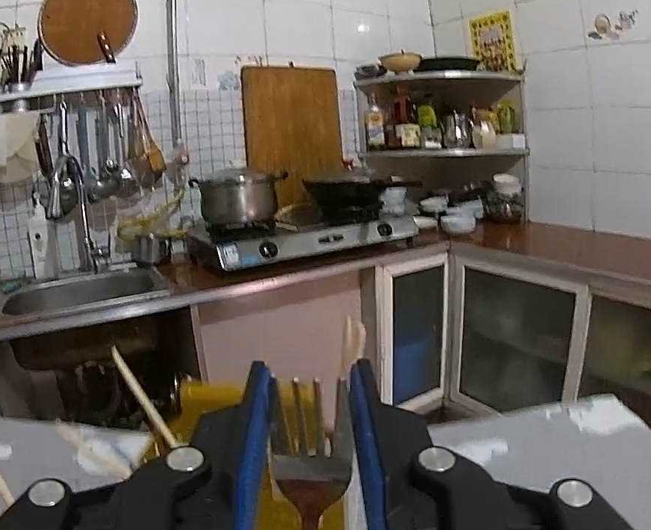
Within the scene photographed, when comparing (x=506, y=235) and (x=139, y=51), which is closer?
(x=139, y=51)

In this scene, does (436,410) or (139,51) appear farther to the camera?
(436,410)

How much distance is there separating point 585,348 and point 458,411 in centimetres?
63.0

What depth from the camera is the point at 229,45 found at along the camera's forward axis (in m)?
1.62

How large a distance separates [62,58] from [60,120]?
0.24 m

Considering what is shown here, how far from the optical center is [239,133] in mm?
1709

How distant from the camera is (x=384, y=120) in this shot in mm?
1957

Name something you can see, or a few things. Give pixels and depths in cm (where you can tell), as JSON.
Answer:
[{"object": "yellow perforated plastic utensil caddy", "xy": [266, 518]}, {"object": "grey patterned bench", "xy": [590, 478]}, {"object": "green-handled metal fork", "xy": [311, 518], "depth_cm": 10.3}]

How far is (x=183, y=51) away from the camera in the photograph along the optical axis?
1533mm

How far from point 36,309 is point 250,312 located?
1.975 ft

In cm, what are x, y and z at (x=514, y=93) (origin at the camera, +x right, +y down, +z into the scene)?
(83.9, -75.0, 181.2)

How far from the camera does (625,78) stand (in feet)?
4.46

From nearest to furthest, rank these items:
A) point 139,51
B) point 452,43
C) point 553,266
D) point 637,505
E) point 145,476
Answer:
point 145,476 → point 637,505 → point 553,266 → point 139,51 → point 452,43

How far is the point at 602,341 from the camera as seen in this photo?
1139 millimetres

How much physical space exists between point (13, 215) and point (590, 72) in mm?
2212

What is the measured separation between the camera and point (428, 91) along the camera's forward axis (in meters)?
1.92

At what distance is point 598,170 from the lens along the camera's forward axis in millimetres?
1559

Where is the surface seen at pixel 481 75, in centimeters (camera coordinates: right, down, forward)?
(64.7, -77.4, 170.6)
